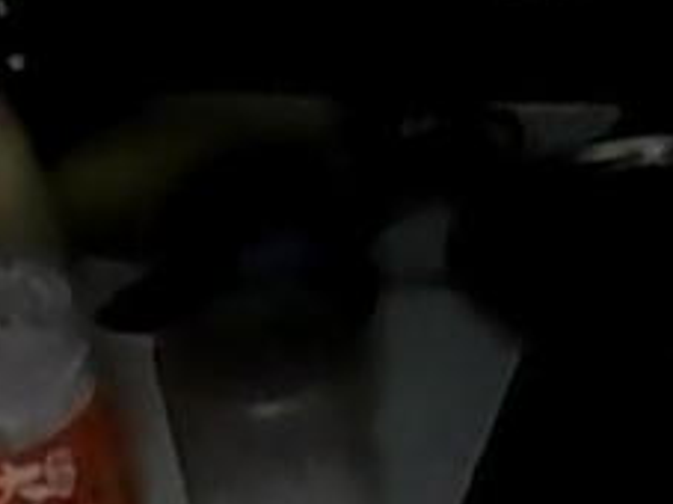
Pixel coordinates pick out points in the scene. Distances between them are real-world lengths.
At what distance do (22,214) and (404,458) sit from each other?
19.5 cm

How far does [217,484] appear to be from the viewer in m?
0.795

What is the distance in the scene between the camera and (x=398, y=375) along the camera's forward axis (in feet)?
2.958

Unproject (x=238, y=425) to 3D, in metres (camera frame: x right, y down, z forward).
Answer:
(-0.037, 0.067, 0.789)

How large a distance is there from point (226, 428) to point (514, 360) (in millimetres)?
168

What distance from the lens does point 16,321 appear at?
79.7 cm

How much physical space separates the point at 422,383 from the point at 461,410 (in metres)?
0.022

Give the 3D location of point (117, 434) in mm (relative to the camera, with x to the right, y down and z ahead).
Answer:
(-84, 70, 796)

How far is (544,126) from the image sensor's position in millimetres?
1041

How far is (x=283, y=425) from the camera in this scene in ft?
2.553

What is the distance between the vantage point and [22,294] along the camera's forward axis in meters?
0.792

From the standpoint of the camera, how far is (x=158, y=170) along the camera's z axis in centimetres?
102.4

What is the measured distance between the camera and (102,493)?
2.547ft

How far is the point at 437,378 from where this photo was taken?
35.62 inches

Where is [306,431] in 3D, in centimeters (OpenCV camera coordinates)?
(-1.1, 6.8, 77.4)
